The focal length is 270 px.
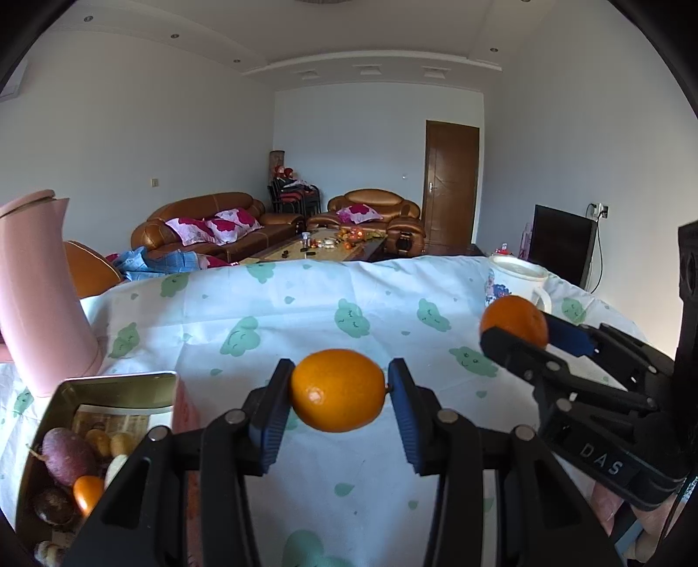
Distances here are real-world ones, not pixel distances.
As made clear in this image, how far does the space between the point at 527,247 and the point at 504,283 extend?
2.023 meters

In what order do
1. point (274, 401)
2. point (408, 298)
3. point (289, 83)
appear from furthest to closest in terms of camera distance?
point (289, 83) > point (408, 298) > point (274, 401)

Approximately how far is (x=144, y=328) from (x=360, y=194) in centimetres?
382.5

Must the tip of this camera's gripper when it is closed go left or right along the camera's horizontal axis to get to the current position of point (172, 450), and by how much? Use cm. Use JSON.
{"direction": "left", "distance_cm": 5.1}

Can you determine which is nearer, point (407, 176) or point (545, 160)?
point (545, 160)

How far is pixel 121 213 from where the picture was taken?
5.807 ft

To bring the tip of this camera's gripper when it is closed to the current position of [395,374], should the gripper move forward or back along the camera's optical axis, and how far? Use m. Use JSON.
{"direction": "back", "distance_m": 0.024}

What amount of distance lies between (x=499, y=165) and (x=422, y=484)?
390.7 cm

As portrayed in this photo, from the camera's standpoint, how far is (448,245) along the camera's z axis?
159.82 inches

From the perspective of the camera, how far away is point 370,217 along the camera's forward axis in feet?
10.996

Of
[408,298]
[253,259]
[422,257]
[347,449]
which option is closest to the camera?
[347,449]

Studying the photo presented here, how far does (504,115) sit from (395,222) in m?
2.214

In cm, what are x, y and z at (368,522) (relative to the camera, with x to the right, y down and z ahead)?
(1.7, 14.2, 12.4)

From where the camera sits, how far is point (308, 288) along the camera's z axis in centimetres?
36.8

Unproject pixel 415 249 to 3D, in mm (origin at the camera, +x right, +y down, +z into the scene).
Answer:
(903, -600, 3132)

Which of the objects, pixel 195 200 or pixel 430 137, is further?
pixel 430 137

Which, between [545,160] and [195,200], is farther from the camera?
[195,200]

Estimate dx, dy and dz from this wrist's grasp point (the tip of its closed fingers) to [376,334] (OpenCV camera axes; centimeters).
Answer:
(4.5, 1.1, 20.6)

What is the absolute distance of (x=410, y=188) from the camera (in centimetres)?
384.7

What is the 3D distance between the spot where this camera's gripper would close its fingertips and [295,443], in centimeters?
10.2

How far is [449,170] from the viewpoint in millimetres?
3618

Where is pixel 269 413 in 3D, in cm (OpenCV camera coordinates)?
(-2.3, 3.7, 7.9)

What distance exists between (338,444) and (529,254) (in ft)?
6.877

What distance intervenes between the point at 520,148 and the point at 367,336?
3254mm

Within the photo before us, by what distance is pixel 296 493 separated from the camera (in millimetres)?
144

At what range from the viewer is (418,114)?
3.357 meters

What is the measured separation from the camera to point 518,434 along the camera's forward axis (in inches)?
2.42
